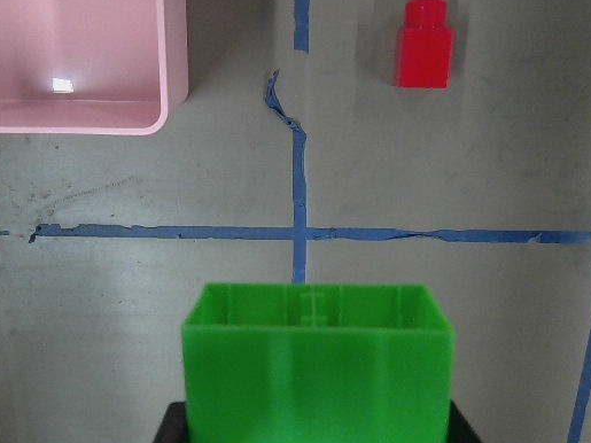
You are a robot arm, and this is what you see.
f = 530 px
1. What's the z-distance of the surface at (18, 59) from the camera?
37.7 centimeters
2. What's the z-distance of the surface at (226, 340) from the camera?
11.9 centimeters
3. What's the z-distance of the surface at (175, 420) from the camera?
13.7 centimeters
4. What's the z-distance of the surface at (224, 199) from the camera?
40.7 centimeters
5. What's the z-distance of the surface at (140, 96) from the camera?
38.4 centimeters
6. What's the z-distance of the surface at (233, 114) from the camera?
38.9 centimeters
